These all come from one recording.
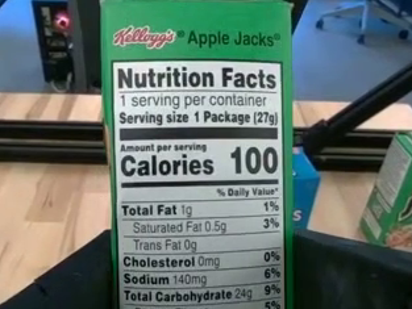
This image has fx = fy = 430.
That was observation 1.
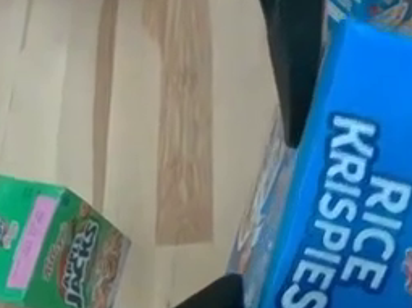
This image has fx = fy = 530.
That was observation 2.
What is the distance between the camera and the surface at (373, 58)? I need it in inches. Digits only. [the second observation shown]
3.3
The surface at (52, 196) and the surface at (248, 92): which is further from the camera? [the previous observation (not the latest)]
surface at (52, 196)
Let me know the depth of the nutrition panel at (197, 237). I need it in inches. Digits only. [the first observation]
3.6
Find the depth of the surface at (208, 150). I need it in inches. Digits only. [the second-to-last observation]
3.6
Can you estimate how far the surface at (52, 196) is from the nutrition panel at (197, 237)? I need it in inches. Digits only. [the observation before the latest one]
17.1
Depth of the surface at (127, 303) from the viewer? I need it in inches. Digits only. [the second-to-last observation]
3.5
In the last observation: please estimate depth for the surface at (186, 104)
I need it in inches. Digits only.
18.9
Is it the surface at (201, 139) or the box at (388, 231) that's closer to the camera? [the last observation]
box at (388, 231)
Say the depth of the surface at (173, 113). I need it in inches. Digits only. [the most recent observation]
18.8
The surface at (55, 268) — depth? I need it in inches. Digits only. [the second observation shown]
13.0
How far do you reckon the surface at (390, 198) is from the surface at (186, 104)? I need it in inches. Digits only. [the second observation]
15.9
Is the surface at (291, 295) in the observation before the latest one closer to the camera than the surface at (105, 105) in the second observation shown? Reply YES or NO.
YES.
